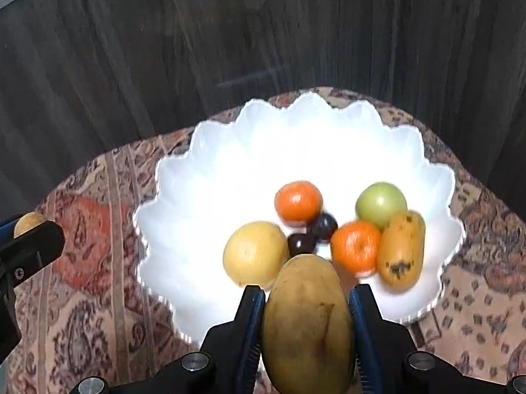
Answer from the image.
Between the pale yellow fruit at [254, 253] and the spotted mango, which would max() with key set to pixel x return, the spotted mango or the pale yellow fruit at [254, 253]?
The spotted mango.
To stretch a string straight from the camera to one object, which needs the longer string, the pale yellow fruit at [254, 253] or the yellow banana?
The pale yellow fruit.
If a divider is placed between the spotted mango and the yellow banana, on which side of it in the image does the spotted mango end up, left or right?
Right.
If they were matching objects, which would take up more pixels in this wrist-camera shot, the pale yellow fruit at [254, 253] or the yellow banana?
The yellow banana.
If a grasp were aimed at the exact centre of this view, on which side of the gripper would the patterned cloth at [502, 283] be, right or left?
Right.
